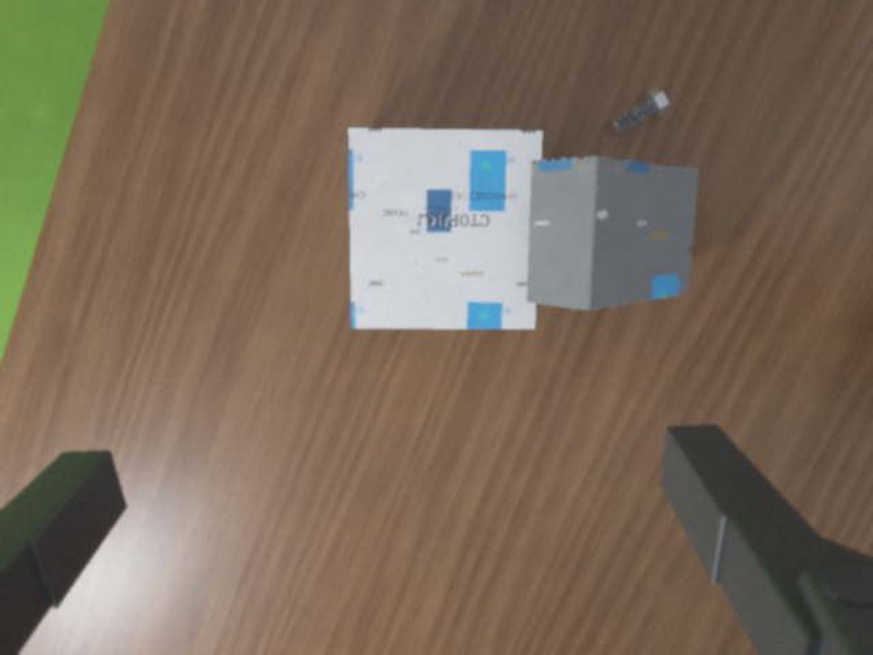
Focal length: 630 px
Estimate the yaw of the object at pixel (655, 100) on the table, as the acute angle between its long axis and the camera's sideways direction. Approx. 30 deg
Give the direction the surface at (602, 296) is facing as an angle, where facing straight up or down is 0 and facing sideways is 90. Approx. 42 deg
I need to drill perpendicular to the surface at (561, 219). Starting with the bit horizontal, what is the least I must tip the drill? Approx. 42 deg
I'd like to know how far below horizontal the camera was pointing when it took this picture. Approx. 80 deg
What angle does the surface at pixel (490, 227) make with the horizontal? Approx. 0 deg
